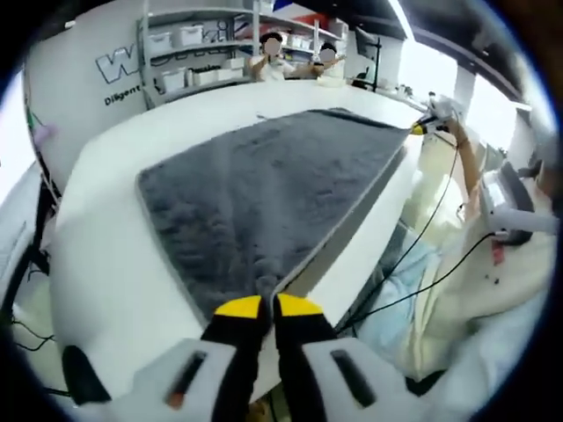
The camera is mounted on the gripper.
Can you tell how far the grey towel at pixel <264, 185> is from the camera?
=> 22.8 centimetres from the camera.
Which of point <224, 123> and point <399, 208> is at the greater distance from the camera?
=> Point <224, 123> is more distant.
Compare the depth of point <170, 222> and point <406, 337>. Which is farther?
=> That would be point <406, 337>.
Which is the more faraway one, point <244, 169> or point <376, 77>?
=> Point <376, 77> is the more distant one.
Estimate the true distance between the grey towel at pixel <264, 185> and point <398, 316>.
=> Around 41.4 centimetres.
